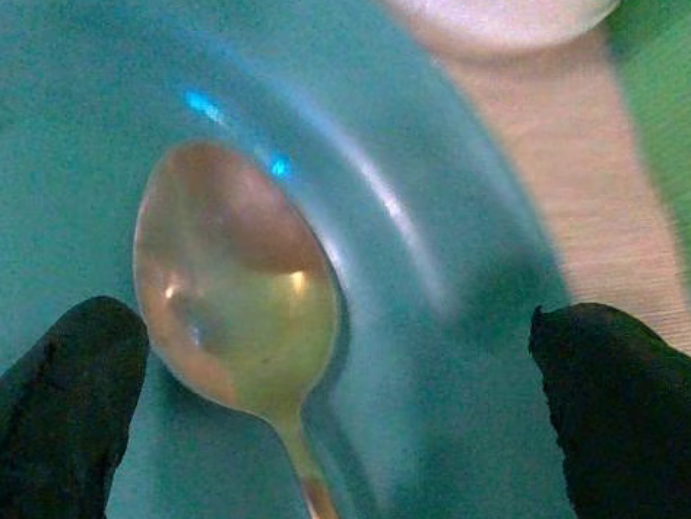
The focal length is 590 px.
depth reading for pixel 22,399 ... 2.6 inches
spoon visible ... 1
